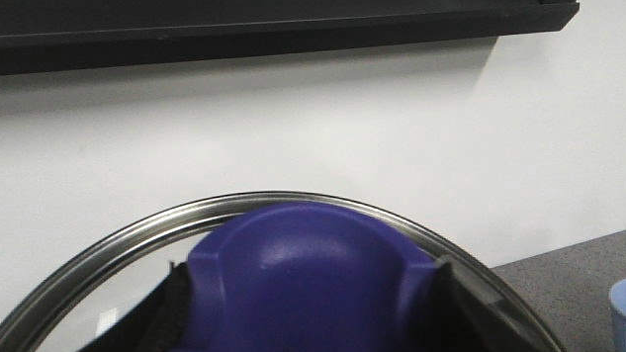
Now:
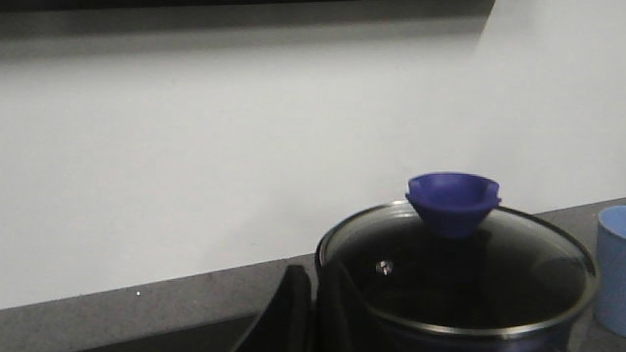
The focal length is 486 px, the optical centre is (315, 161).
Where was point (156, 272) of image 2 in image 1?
out of view
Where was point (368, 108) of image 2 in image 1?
[344, 164]
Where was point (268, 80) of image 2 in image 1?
[216, 141]
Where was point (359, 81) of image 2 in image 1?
[334, 134]
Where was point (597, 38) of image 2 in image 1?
[611, 69]
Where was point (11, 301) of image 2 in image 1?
out of view
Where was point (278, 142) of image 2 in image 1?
hidden
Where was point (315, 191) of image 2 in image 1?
hidden
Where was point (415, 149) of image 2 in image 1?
[398, 205]
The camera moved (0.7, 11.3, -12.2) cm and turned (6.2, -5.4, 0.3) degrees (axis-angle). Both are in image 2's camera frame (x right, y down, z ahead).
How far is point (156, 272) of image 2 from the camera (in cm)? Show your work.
Same point in image 1: out of view, so can't triangulate
Depth by eye ≈ 55.3 cm
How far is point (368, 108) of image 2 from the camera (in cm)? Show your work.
Same point in image 1: (344, 164)
Lens distortion: small
Corrected for the turn = (344, 164) rotated by (-6.2, 5.4, -0.3) degrees = (391, 217)
Shift in y = 217 - 108 = 109 px
Pixels from centre = 217 - 161 = 56 px
Depth = (focal length * move down - pixels from centre * move ahead) / shift = (486 * 11.3 - 56 * (-12.2)) / 109 = (5491.8 - (-683.2)) / 109 = 6175 / 109 = 56.7 cm
